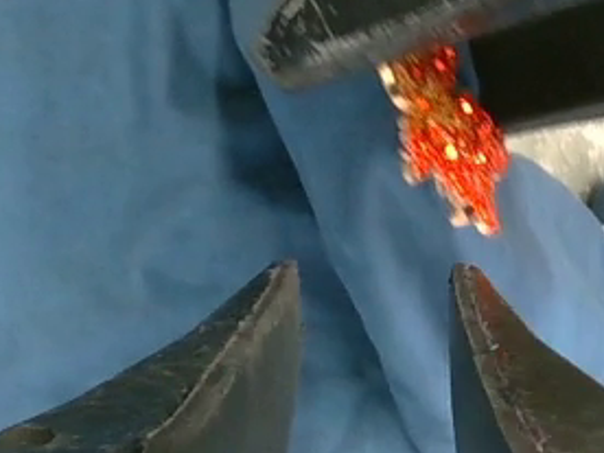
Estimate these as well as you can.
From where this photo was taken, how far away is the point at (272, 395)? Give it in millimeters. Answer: 125
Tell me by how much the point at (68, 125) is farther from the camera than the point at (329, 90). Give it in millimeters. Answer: 36
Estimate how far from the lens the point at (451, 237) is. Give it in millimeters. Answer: 239
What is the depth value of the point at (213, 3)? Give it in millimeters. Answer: 293
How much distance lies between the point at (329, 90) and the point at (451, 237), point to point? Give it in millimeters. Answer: 53
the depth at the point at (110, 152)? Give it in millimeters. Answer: 280
